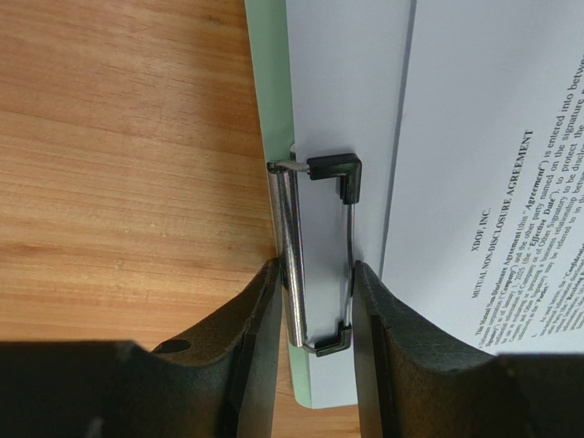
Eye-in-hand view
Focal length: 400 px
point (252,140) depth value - 12.1 centimeters
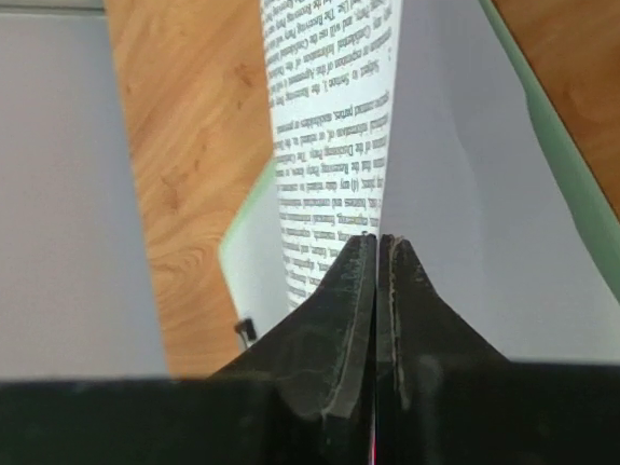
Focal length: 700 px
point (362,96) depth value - 14.6 centimeters
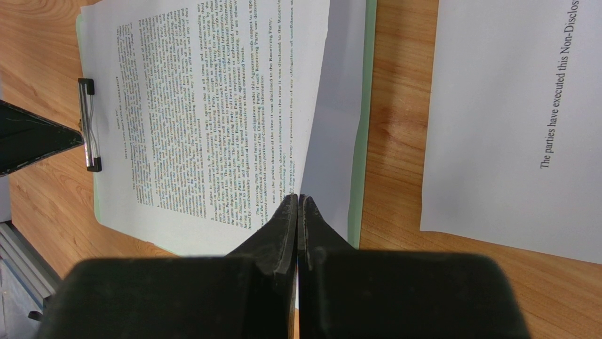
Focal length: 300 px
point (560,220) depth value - 12.9 centimeters
